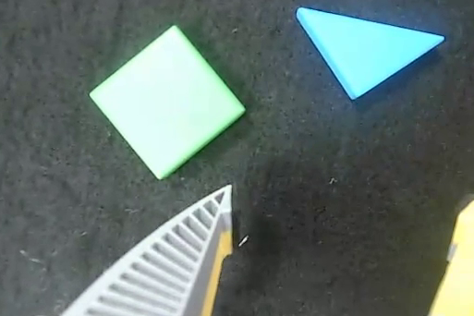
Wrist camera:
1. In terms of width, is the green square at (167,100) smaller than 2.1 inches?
Yep
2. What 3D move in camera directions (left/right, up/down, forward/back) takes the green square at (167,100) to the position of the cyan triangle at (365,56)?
Right 2.5 inches, up 0.5 inches, forward 0.1 inches
